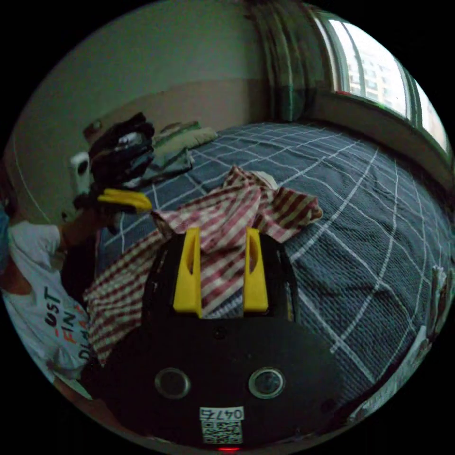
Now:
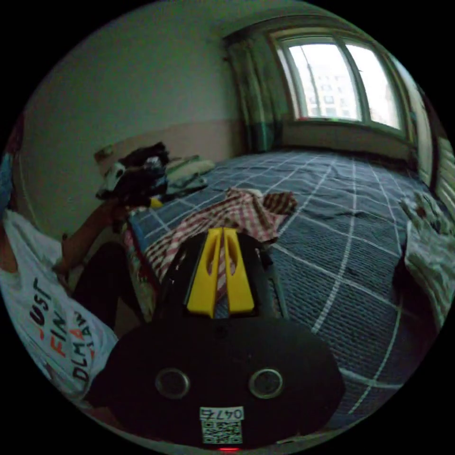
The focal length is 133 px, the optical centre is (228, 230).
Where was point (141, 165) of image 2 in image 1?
[114, 146]
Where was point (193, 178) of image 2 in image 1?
[178, 155]
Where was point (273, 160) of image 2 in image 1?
[294, 136]
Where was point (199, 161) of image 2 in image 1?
[198, 130]
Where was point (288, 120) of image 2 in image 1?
[323, 90]
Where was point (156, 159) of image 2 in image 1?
[132, 135]
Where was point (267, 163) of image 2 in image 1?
[284, 140]
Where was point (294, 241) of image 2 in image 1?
hidden
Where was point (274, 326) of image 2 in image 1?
on the gripper
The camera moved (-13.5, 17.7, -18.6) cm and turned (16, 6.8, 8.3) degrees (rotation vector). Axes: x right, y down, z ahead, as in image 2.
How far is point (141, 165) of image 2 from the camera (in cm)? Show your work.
In image 1: (114, 146)
Lens distortion: too large to triangulate
Depth by eye ≈ 60.7 cm
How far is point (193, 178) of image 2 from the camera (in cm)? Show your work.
In image 1: (178, 155)
Lens distortion: too large to triangulate
Depth by eye ≈ 80.5 cm
